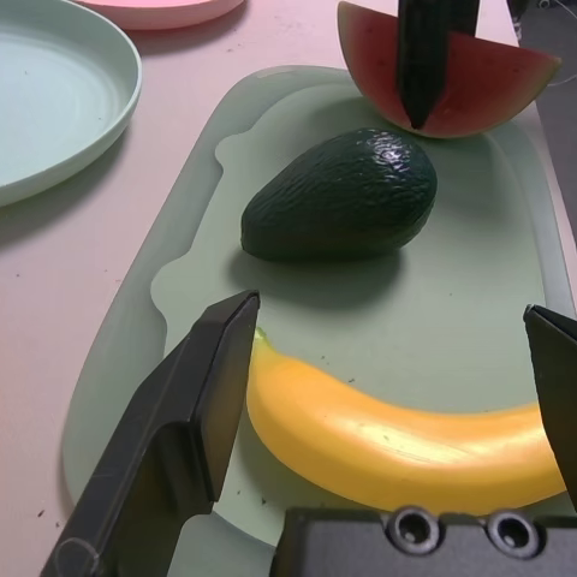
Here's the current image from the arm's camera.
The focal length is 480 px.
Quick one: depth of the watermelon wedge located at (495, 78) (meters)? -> 0.27 m
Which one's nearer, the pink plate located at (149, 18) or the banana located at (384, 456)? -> The banana
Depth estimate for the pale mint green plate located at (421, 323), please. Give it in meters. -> 0.23 m
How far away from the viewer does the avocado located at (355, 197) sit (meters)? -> 0.21 m
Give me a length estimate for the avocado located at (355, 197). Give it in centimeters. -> 8 cm
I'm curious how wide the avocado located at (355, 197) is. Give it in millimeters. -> 55 mm
